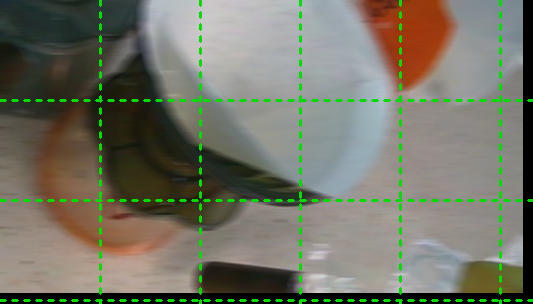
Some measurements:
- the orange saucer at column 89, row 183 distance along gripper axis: 17.2 centimeters
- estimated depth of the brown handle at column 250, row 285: 26.1 centimeters
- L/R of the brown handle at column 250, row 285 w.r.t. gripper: right
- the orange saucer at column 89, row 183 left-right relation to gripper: left
